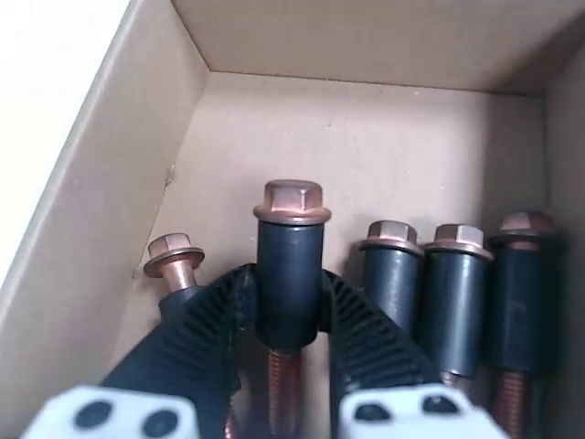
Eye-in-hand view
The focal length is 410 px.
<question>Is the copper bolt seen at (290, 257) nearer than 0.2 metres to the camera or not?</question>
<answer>Yes.</answer>
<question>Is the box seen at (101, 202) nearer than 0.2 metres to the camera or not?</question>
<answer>Yes.</answer>
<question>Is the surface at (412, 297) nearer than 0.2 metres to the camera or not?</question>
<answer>Yes.</answer>
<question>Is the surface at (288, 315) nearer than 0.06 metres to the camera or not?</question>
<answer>No.</answer>
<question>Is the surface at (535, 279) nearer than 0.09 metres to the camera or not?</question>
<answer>No.</answer>
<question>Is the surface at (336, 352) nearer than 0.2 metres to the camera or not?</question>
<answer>Yes.</answer>
